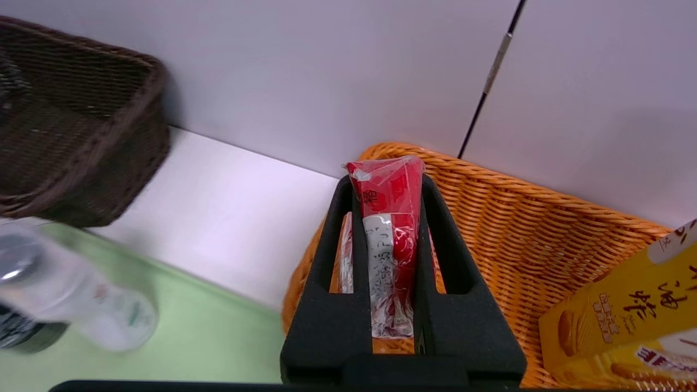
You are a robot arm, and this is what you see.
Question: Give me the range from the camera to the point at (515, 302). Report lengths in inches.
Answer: ~12.6 in

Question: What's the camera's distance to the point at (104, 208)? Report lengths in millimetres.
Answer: ~349 mm

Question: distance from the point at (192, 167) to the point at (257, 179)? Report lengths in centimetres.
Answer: ~8.3 cm

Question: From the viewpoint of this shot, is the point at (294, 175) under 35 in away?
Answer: yes

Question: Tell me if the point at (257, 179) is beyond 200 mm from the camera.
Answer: yes

